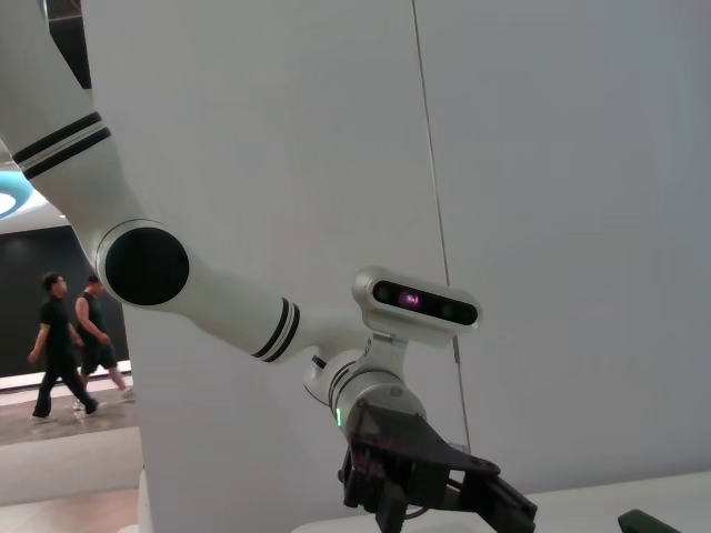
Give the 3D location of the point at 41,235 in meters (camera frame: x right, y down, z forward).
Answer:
(-2.452, -0.244, 5.183)

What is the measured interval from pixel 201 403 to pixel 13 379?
17.896 feet

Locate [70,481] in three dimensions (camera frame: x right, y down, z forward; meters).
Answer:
(-1.690, 1.236, 3.928)

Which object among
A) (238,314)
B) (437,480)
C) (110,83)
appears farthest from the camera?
(110,83)

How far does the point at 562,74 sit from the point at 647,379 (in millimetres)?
390

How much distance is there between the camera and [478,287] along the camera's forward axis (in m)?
0.837

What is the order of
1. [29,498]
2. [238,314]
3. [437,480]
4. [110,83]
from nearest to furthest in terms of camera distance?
[437,480] < [238,314] < [110,83] < [29,498]

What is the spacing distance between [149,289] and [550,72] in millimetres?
569

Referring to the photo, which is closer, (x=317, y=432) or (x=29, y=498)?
(x=317, y=432)

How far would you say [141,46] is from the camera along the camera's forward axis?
2.663 ft

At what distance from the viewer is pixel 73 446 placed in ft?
15.201

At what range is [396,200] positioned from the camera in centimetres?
83.1

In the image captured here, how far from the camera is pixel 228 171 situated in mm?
824

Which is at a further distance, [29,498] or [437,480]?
[29,498]

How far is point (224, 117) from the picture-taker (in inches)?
32.26

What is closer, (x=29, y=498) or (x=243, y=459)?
(x=243, y=459)

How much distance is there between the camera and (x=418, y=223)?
833 mm

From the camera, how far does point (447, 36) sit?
0.818m

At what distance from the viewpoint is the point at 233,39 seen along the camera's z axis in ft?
2.670

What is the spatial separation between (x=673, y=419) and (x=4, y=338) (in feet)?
17.788

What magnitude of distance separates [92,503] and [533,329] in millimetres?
3316

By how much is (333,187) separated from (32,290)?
505.1 centimetres

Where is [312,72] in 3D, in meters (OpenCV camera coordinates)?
(-0.061, -0.237, 0.818)
